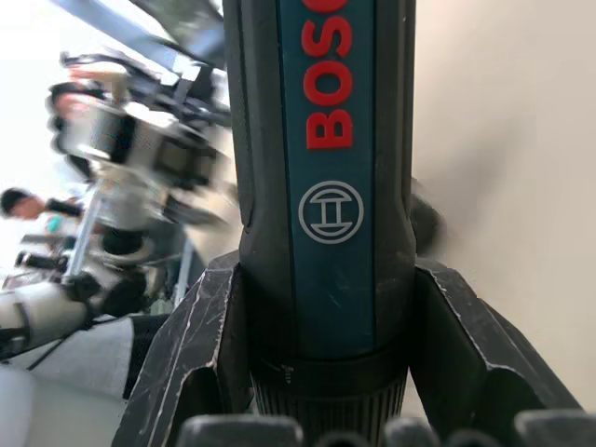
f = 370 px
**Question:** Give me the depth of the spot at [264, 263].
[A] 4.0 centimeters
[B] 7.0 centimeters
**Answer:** B

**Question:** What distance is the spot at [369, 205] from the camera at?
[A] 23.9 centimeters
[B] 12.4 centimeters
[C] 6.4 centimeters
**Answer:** C

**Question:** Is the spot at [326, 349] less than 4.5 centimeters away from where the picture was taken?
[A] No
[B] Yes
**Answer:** A

